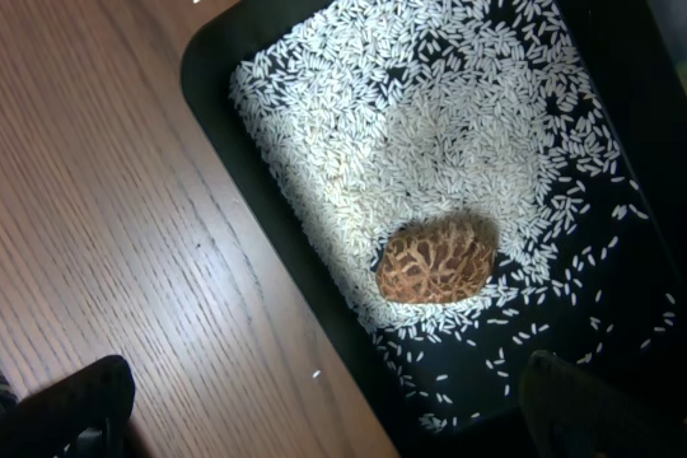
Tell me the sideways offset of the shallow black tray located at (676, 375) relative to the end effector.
19.1 cm right

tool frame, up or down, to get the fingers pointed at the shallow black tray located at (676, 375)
down

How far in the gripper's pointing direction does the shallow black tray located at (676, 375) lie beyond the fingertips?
9.5 cm

